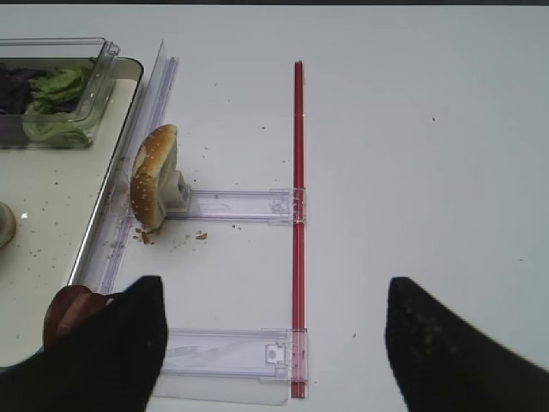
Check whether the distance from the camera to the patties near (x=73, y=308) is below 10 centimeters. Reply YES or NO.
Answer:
NO.
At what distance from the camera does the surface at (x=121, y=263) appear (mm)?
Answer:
376 millimeters.
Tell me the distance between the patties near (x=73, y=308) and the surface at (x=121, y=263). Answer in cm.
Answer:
8.9 centimeters.
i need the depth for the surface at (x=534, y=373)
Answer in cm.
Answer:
7.2 centimeters.
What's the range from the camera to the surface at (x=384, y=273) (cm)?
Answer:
36.8 centimeters.
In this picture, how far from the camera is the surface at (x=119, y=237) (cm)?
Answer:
39.3 centimeters.
